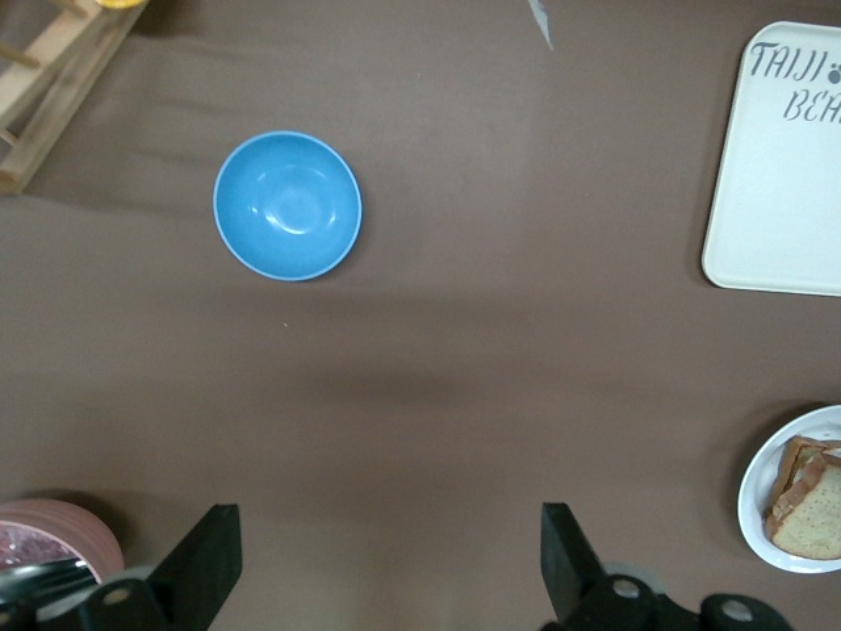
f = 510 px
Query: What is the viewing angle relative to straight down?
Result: about 12°
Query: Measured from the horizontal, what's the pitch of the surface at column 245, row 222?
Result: about 42°
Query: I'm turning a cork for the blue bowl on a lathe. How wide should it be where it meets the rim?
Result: about 0.125 meters
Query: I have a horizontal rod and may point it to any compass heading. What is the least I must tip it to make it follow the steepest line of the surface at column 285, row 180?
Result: about 19°
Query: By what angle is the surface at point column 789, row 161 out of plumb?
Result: about 90°
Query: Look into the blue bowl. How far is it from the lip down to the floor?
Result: about 0.037 meters
